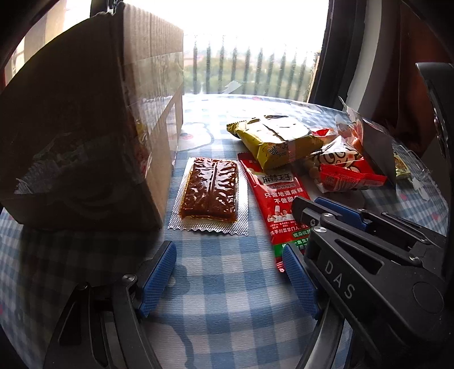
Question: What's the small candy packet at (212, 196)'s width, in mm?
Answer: Approx. 67 millimeters.

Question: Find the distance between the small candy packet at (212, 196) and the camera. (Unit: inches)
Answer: Approx. 6.0 inches.

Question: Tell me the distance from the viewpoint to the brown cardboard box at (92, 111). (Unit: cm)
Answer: Approx. 5.2 centimeters.

